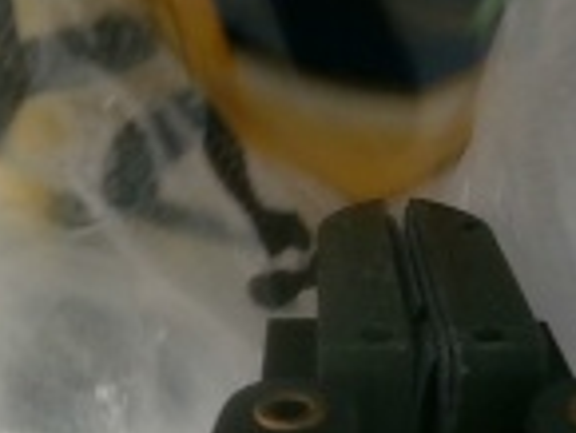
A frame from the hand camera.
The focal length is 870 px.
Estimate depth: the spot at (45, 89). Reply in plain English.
That's 131 mm.
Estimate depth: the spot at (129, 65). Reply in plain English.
That's 127 mm.
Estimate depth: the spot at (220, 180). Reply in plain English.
That's 128 mm.
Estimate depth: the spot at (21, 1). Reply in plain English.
That's 128 mm.
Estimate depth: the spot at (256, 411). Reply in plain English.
That's 69 mm.
